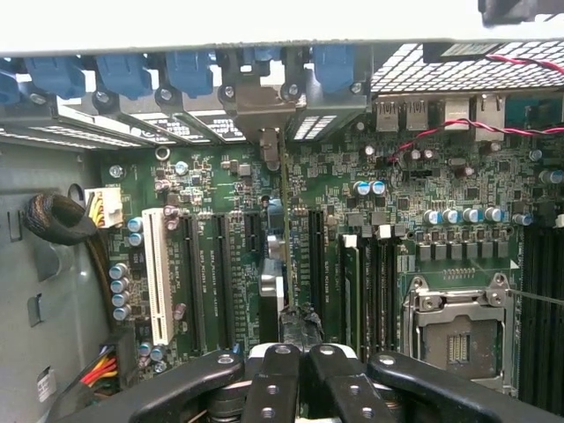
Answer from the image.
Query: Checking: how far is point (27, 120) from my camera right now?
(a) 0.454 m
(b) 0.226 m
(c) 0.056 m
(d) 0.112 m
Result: d
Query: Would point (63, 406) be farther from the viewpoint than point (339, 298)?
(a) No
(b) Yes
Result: a
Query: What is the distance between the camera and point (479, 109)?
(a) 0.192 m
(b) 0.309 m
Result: a
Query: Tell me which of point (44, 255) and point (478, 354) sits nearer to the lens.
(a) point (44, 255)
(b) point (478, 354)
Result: a
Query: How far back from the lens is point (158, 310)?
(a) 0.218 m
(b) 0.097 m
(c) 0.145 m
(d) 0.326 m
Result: a
